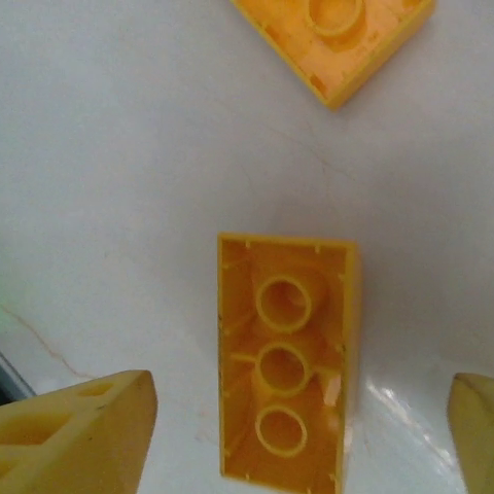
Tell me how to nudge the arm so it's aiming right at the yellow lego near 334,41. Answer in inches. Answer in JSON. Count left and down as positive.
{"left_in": -0.3, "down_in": -2.9}
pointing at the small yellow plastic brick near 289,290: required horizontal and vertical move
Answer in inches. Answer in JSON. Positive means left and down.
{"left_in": 0.1, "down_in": -0.8}
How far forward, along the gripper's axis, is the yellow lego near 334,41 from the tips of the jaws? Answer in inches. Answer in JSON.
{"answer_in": 1.4}
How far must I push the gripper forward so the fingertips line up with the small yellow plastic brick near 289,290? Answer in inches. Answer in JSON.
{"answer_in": 0.5}
